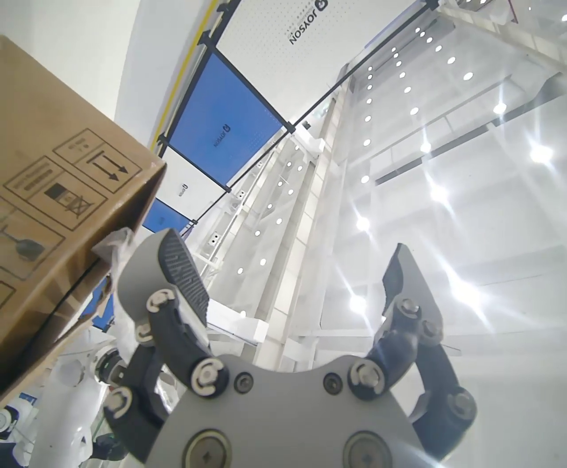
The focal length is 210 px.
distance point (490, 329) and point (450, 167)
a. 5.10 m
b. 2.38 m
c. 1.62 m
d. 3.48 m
d.
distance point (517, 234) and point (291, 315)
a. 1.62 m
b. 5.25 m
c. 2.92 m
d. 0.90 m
b.
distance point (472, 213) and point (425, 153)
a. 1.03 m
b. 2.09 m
b.
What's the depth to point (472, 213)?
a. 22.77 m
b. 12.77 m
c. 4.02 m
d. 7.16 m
c.
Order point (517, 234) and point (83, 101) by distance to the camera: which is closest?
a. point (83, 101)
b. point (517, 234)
a.
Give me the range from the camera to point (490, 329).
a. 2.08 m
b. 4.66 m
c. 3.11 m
c.
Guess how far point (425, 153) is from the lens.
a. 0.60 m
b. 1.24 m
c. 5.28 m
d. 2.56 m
c.
